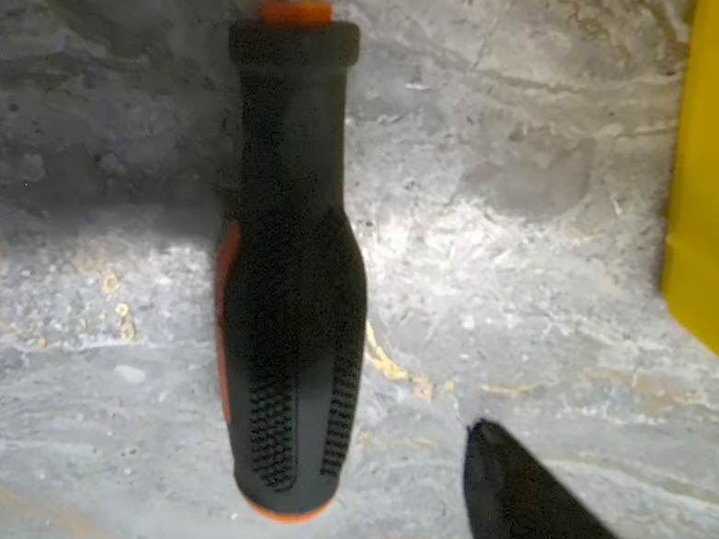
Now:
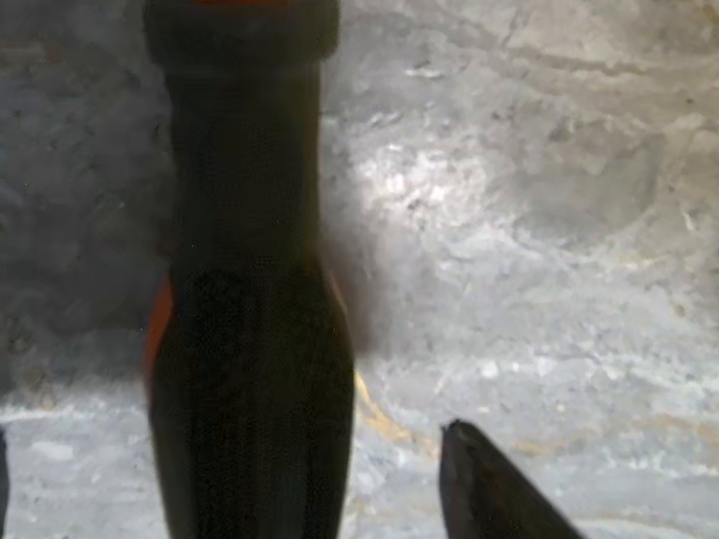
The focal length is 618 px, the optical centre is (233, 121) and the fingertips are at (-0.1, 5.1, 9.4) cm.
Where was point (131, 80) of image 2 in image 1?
[208, 84]
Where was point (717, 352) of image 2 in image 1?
[646, 316]
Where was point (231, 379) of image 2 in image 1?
[283, 283]
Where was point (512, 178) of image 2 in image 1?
[482, 168]
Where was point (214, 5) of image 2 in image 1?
[276, 29]
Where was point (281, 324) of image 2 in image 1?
[319, 247]
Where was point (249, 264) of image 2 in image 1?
[299, 203]
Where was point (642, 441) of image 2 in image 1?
[591, 390]
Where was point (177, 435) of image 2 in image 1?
[239, 334]
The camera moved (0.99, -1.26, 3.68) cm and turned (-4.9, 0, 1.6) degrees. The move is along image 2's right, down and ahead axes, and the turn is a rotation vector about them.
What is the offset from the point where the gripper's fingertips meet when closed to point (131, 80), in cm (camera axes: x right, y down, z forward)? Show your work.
Match in image 1: (208, 84)
Lens distortion: small
Corrected for the turn = (208, 84) rotated by (4.9, 0, -1.6) degrees = (206, 31)
Shift in x = 206 - 131 = 75 px
Pixels from centre = 206 - 233 = -27 px
Depth = (focal length · move right - pixels from centre · move ahead) / shift = (618 · 0.99 - (-27) · 3.68) / 75 = (611.82 - (-99.36)) / 75 = 711.18 / 75 = 9.5 cm
Right of the camera = (x - centre x) · depth / focal length = (131 - 233) · 9.5 / 618 = -1.6 cm
Down from the camera = (y - centre y) · depth / focal length = (80 - 121) · 9.5 / 618 = -0.6 cm
From the fingertips = (right, down, depth) - fingertips = (-1.6, -0.6, 9.5) - (-0.1, 5.1, 9.4) = (-1.5, -5.7, 0.1) cm
Would the fingertips close on that exact spot? no
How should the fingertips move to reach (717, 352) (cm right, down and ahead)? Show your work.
Match in image 1: (646, 316)
Lens distortion: small
Corrected for the turn = (646, 316) rotated by (4.9, 0, -1.6) degrees = (641, 248)
Shift in y = 248 - 352 = -104 px
Pixels from centre = 248 - 121 = 127 px
Depth = (focal length · move down - pixels from centre · move ahead) / shift = (618 · (-1.26) - 127 · 3.68) / (-104) = (-778.68 - 467.36) / (-104) = -1246.04 / (-104) = 12.0 cm
Right of the camera ≈ 9.4 cm
Down from the camera ≈ 4.2 cm
From the fingertips = (right, down, depth) - fingertips = (9.4, 4.2, 12.0) - (-0.1, 5.1, 9.4) = (9.5, -0.9, 2.6) cm
Would the fingertips close on that exact spot? no
